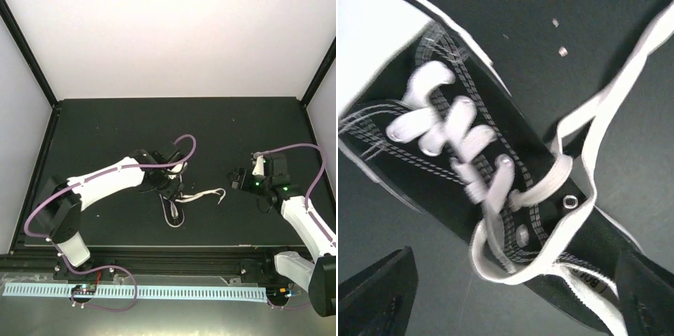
Operator: Verify: TCP axis passes within 0.7 inches of the shoe near 465,140.
Robot: no
Operator: Distance the end effector must still advance to draw level with the shoe near 465,140?
Robot: 1.9 inches
